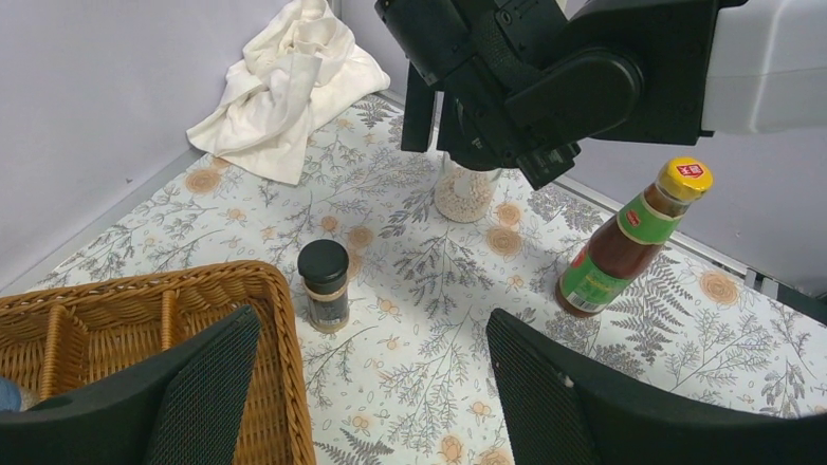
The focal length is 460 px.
L/R of the black-lidded jar w.r.t. gripper	Left.
the wicker tray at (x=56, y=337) or the cloth at (x=305, y=73) closer to end-of-arm tool	The wicker tray.
gripper approach offset of the black-lidded jar	14.9 centimetres.
